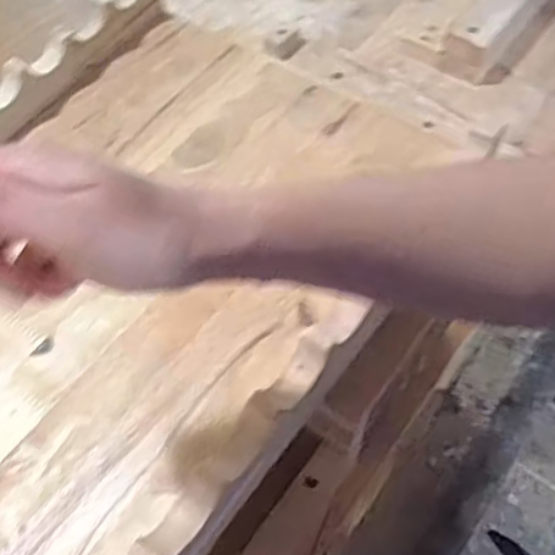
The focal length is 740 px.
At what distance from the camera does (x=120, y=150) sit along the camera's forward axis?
560mm

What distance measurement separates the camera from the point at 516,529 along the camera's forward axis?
1341 millimetres

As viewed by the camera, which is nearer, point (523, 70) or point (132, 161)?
point (132, 161)

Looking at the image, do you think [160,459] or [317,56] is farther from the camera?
[317,56]

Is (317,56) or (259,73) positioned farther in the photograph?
(317,56)

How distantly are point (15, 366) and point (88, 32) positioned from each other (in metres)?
0.279

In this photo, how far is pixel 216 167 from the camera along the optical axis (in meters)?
0.562

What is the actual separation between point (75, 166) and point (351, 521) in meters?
0.448

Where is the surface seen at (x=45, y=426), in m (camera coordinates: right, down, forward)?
(-0.144, 0.092, 0.460)

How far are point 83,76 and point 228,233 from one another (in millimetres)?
368

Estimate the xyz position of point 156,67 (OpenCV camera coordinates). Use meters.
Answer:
(-0.098, -0.171, 0.590)

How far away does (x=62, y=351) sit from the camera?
0.482m

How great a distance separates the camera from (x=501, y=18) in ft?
2.624

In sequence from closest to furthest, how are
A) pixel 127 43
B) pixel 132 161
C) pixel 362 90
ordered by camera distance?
pixel 132 161 < pixel 127 43 < pixel 362 90

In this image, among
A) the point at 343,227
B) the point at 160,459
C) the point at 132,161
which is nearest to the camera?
the point at 343,227

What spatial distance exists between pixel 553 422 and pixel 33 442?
118.3 centimetres

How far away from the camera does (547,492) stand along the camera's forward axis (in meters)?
1.377

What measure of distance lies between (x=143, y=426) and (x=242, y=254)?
0.677 ft

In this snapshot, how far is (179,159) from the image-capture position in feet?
1.839

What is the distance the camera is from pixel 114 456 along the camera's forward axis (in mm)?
454

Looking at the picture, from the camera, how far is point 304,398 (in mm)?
438

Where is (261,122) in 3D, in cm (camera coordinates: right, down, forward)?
(-1.2, -12.0, 56.8)

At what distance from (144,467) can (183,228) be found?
0.218 metres
